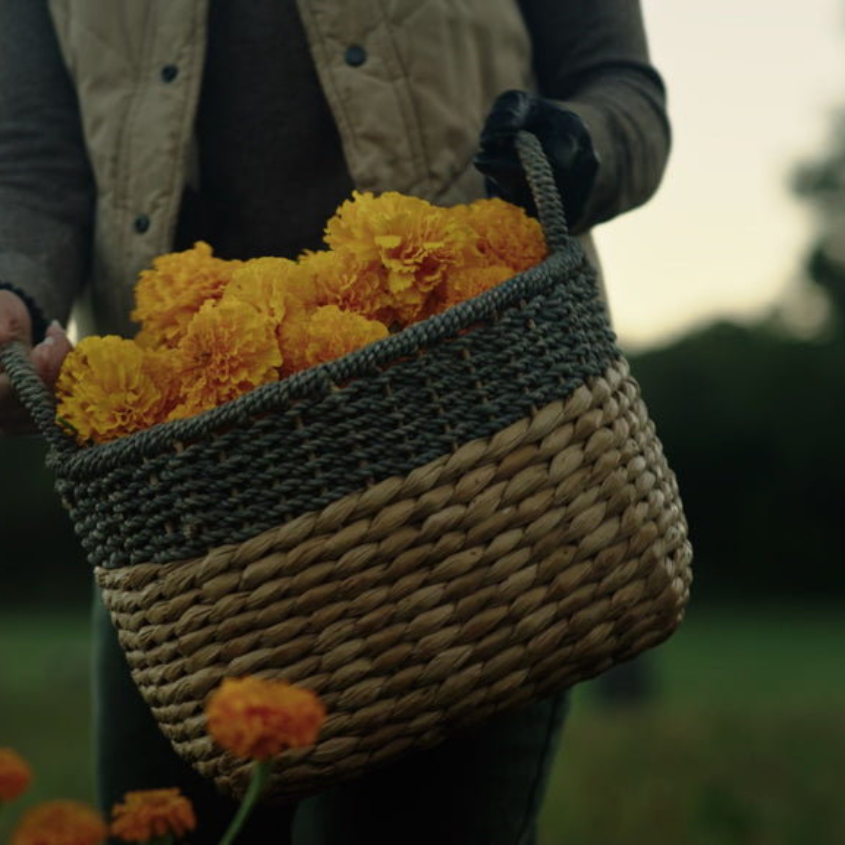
### Estimate the black glove's real width, not how big it looks in the image. A rough figure will do.
0.1 m

### Before the grasp: does the yellow marigold seen at 401,248 fit within a 0.2 m grip aperture? (yes/no)
yes

